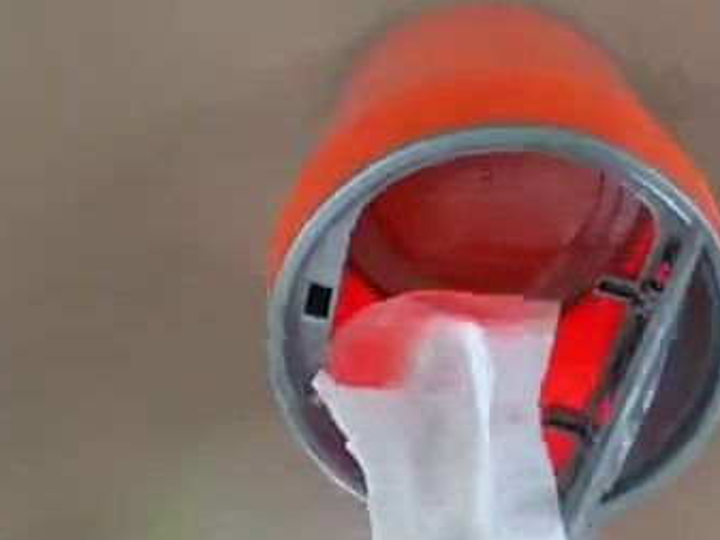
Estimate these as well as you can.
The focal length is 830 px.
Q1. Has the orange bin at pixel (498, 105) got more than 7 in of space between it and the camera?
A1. yes

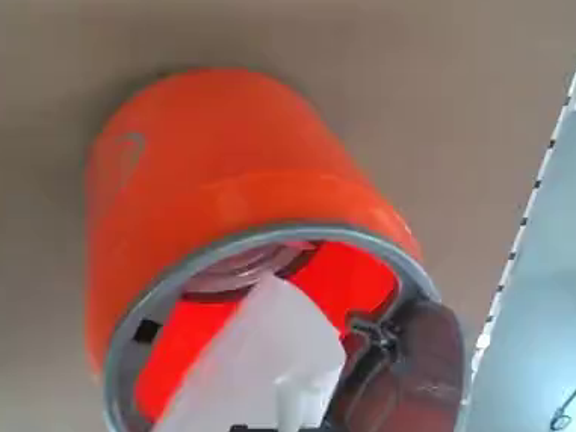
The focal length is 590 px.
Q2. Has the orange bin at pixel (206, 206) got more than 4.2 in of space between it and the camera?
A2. yes

